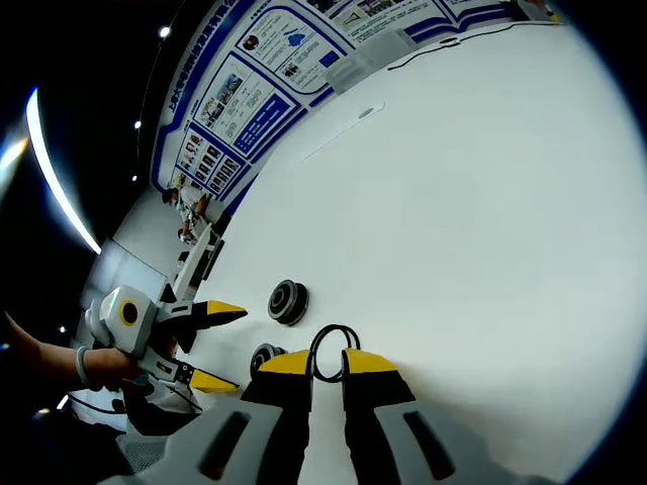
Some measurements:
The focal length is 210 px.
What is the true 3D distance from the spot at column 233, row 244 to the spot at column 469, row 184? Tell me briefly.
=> Looks like 22.6 in.
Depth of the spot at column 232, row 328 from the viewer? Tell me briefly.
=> That's 11.3 in.
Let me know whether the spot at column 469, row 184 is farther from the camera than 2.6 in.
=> Yes.
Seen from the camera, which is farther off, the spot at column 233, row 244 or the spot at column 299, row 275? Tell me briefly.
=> The farther one is the spot at column 233, row 244.
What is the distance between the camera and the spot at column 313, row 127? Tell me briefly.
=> Approximately 27.5 in.
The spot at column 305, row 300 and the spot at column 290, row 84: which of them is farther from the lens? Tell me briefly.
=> My answer is the spot at column 290, row 84.
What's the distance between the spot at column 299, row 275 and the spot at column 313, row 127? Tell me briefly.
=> It comes to 26.3 in.
